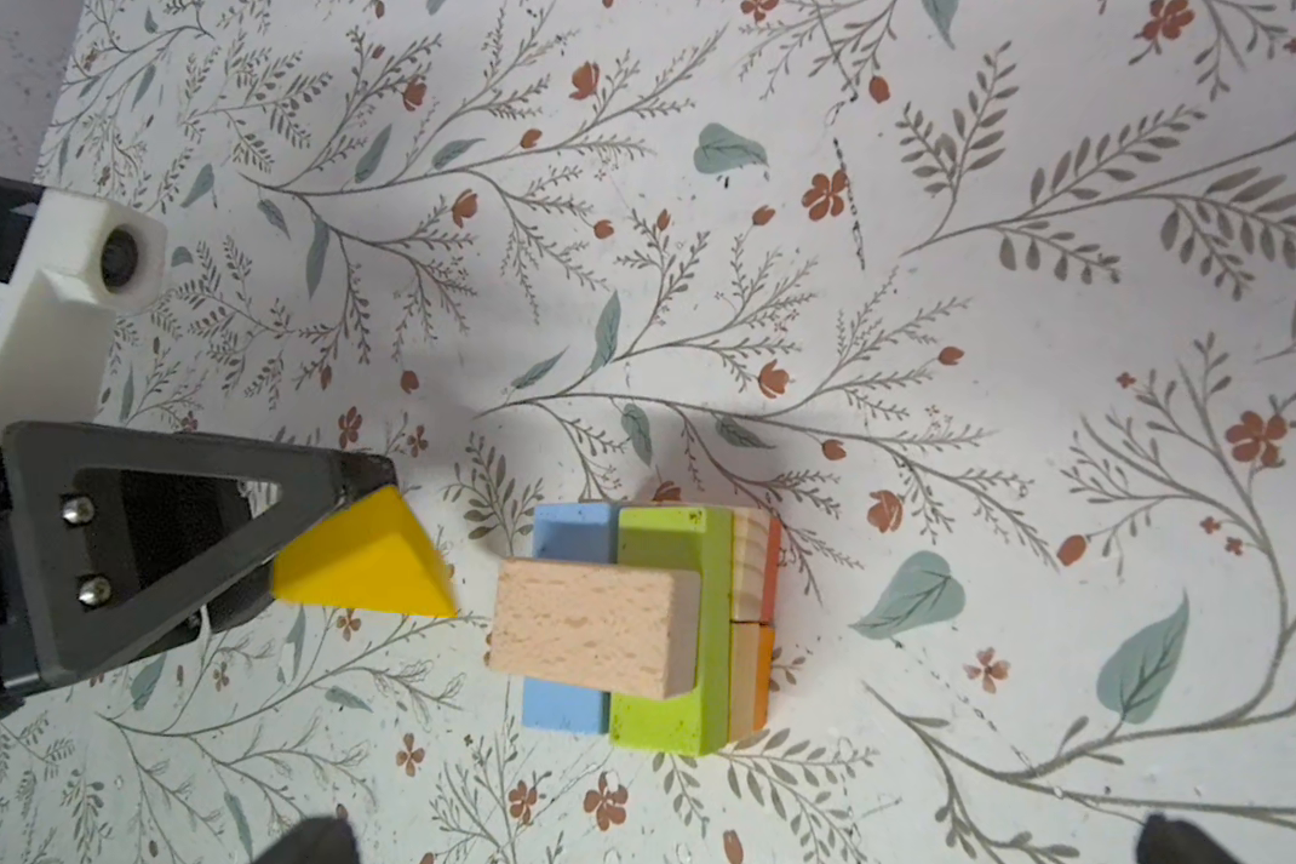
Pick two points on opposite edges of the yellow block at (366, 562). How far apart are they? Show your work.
Real size ≈ 3.7 cm
Edge pixels: (362, 609), (374, 494)
Size in the image = sqrt((374 - 362)^2 + (609 - 494)^2) = 116 px
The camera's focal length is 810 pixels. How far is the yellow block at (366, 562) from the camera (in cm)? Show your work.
Depth = focal length * real size / size in the image = 810 * 3.7 / 116 = 25.8 cm
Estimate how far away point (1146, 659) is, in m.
0.203
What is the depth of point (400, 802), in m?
0.309
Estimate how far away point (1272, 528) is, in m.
0.196
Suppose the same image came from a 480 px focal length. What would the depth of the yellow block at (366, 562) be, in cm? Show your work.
Depth = focal length * real size / size in the image = 480 * 3.7 / 116 = 15.3 cm
